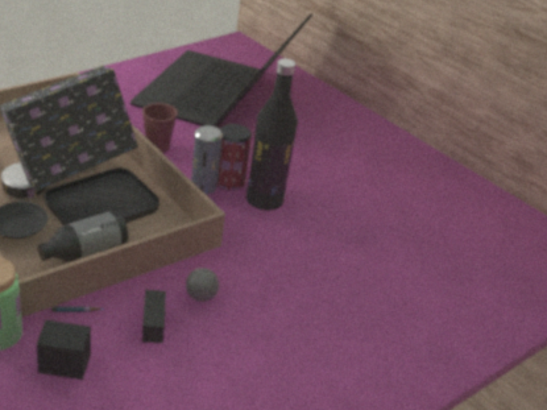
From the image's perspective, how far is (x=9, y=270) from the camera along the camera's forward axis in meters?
1.124

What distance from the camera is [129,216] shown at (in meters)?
1.455

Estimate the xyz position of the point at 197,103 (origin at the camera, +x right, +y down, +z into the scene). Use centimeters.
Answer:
(-17.9, -23.9, 184.0)

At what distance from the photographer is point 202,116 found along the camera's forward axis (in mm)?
1796

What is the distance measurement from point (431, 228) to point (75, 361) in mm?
771

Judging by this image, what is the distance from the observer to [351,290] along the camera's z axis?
55.24 inches

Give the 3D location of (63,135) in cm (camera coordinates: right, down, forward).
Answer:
(-38.3, -12.9, 140.8)

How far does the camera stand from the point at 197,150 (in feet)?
4.971

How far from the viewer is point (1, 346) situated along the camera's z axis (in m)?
1.160

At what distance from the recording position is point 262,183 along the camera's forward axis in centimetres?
152.2

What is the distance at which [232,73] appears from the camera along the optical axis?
6.511 feet

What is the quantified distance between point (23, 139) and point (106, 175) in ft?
0.765

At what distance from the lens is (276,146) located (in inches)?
57.93

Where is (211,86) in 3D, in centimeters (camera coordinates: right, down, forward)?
(-15.1, -28.9, 191.6)
